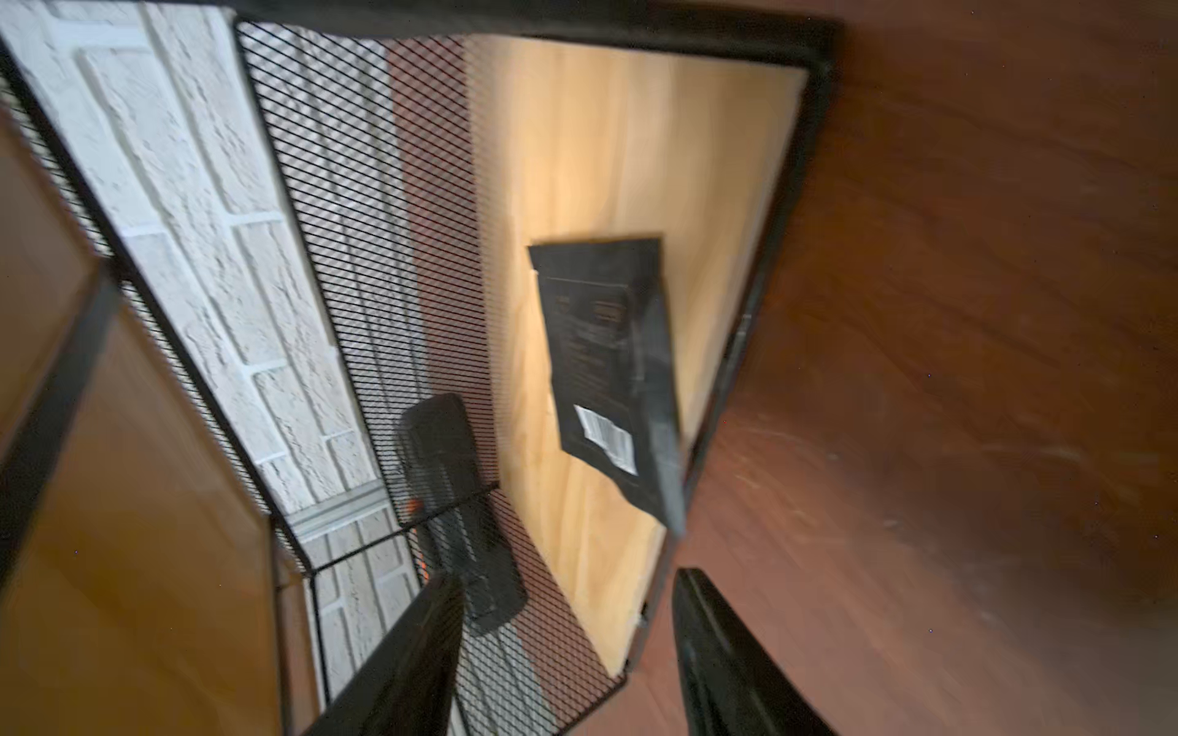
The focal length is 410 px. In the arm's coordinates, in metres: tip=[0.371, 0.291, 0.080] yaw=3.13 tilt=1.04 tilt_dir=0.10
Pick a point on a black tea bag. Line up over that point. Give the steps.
Black tea bag: pixel (603, 305)
Spot straight below the gripper: (769, 480)
Offset right in the picture ~ -0.068 m
Offset up in the picture ~ 0.030 m
Picture right, in the arm's axes = (cos(yaw), sin(yaw)) = (cos(3.13), sin(3.13)) = (-1.000, 0.012)
Picture up, in the arm's axes = (-sin(yaw), cos(yaw)) = (-0.012, -1.000)
Move = offset right * picture right + offset up * picture up = -0.068 * (-1.000, 0.012) + 0.030 * (-0.012, -1.000) = (0.068, -0.031) m
Goal = tip + move = (0.371, 0.291) + (0.068, -0.031) = (0.439, 0.260) m
Length of the move = sqrt(0.068**2 + (-0.031)**2) = 0.075 m
Lined up to begin with (within 0.02 m)? 0.075 >= 0.02, so no
